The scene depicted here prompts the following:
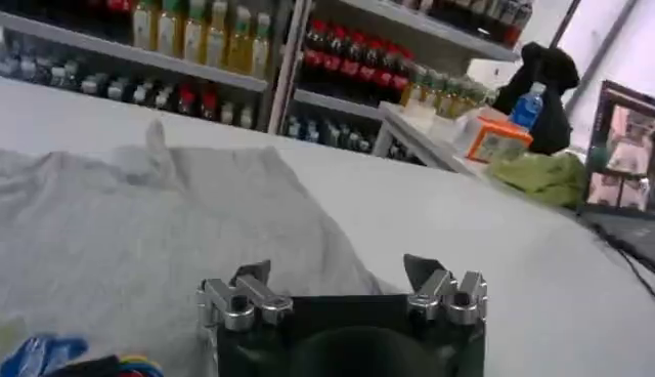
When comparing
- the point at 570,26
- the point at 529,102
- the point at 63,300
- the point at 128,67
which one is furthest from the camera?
the point at 570,26

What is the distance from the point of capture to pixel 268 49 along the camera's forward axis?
3.801ft

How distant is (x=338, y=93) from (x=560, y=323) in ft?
3.657

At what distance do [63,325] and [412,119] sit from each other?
1.001 m

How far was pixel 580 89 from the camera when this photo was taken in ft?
7.664

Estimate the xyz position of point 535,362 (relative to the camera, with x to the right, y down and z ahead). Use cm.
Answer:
(15.6, 12.8, 25.6)

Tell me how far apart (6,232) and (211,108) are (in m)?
1.055

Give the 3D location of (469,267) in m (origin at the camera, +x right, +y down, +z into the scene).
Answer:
(0.142, 0.075, 0.349)

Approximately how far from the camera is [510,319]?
294 millimetres

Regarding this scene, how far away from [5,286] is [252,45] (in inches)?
43.49

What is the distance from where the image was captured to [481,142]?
772 mm

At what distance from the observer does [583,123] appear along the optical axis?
2.458 m

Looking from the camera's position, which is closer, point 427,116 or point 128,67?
point 427,116

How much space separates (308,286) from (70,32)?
1167 millimetres

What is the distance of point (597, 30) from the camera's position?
7.101 feet

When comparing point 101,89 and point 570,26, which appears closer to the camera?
point 101,89

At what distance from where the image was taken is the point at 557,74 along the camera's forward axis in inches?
48.08

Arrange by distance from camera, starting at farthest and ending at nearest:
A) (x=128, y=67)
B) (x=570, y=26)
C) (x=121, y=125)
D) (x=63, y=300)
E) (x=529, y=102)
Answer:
(x=570, y=26)
(x=128, y=67)
(x=529, y=102)
(x=121, y=125)
(x=63, y=300)

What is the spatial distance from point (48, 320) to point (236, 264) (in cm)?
11.0

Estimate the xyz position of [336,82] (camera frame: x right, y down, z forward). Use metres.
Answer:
(0.017, -0.422, 1.277)

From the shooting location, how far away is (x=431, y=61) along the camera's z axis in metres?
1.619

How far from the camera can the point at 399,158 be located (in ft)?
4.769

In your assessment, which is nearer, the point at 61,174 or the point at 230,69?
the point at 61,174
